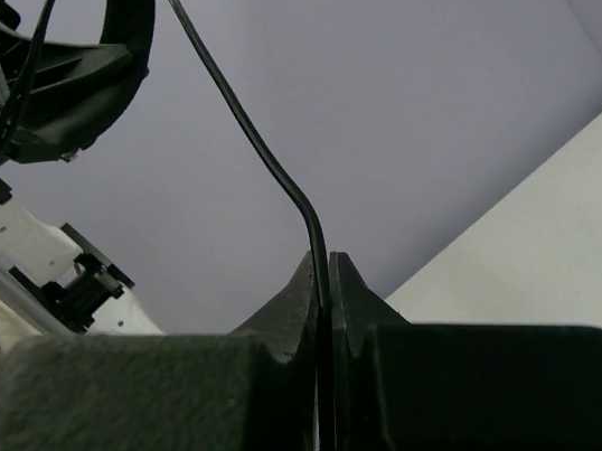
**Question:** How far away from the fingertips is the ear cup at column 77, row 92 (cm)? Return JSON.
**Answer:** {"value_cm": 25.5}

